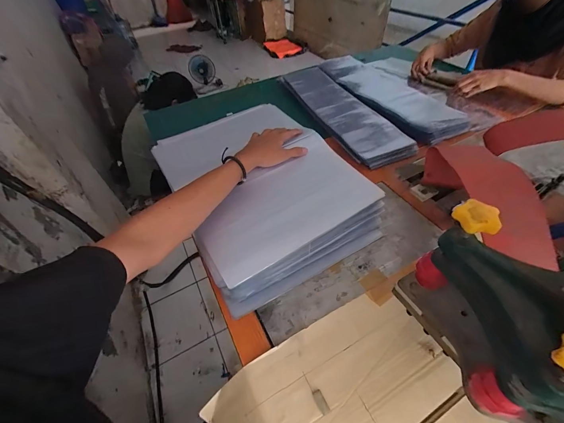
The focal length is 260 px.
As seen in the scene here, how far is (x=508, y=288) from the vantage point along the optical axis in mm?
232

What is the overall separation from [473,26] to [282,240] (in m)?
1.167

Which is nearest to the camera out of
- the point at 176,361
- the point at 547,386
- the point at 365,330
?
the point at 547,386

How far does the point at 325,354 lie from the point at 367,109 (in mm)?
685

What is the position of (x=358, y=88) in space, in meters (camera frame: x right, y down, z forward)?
(0.259, -0.420, 0.896)

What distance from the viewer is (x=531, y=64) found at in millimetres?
866

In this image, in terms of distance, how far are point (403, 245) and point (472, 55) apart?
1050 millimetres

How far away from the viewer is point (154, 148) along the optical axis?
2.227 feet

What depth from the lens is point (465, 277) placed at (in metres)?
0.278

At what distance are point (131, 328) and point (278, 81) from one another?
1.185 metres

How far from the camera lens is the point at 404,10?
2.229 metres

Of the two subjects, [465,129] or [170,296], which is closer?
[465,129]

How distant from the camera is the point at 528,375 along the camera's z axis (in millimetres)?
200

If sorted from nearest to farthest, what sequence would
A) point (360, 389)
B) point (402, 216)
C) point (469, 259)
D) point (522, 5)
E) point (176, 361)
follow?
1. point (469, 259)
2. point (360, 389)
3. point (402, 216)
4. point (522, 5)
5. point (176, 361)

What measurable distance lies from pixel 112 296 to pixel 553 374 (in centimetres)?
41.0

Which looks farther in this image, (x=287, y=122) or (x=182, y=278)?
(x=182, y=278)

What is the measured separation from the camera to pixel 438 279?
313 mm

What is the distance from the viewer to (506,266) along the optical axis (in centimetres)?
23.9

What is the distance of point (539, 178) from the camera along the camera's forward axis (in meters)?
0.610

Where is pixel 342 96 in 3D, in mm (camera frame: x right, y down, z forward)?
(194, -370, 849)

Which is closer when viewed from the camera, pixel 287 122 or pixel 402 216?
pixel 402 216

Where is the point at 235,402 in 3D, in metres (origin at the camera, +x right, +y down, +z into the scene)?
(-0.067, 0.276, 0.380)

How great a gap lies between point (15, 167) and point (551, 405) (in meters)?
1.201
